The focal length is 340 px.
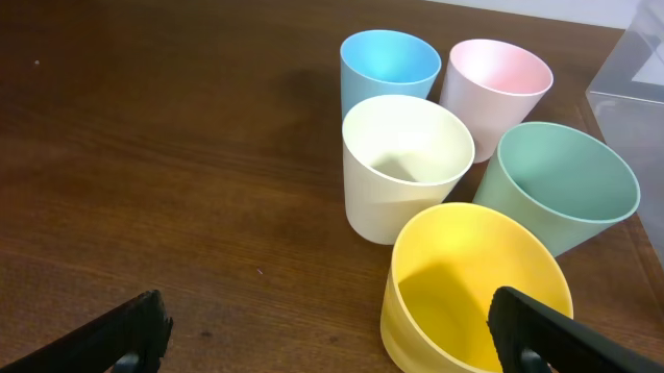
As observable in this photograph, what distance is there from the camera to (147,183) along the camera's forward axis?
27.1 centimetres

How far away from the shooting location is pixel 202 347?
0.646 ft

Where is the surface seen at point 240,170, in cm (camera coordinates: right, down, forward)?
(-7.7, -1.4, 28.6)

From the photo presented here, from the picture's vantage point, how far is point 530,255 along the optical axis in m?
0.159

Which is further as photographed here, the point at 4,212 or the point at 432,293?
the point at 4,212

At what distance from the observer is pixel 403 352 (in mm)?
156

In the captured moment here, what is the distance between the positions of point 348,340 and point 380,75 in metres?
0.213

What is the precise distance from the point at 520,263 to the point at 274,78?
305 millimetres

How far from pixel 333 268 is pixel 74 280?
0.168m

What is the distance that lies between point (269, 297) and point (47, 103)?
0.988ft

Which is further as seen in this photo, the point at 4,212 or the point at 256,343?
the point at 4,212

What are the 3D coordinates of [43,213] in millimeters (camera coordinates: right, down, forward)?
(-213, 20, 248)

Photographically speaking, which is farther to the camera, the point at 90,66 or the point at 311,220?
the point at 90,66

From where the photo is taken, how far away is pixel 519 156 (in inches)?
8.98

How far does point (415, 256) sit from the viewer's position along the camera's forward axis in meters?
0.189

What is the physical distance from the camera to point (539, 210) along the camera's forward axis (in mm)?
172

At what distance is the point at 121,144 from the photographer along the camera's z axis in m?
0.297

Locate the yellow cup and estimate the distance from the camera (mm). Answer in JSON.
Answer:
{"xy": [472, 286], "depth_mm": 195}
